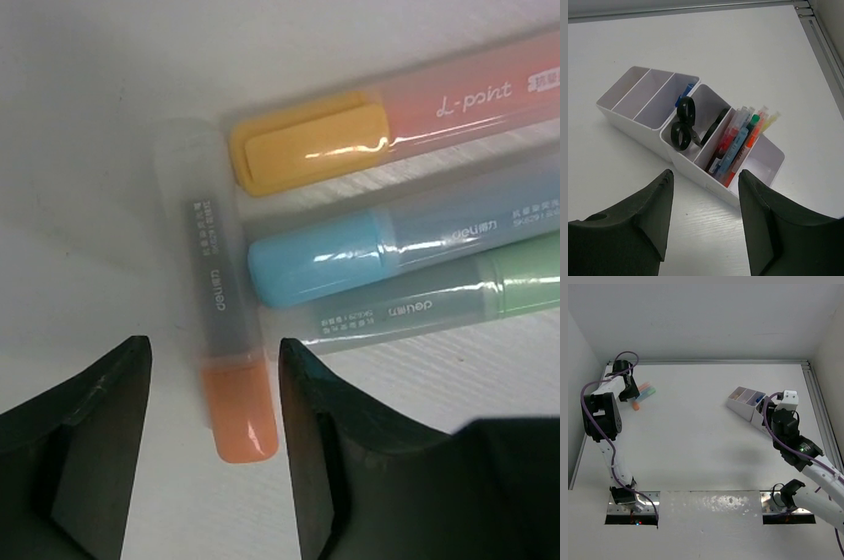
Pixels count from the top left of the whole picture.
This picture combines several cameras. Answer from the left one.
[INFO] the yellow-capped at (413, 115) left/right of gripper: Right
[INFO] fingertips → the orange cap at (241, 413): 1.3 inches
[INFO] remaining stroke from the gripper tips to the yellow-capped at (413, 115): 1.7 inches
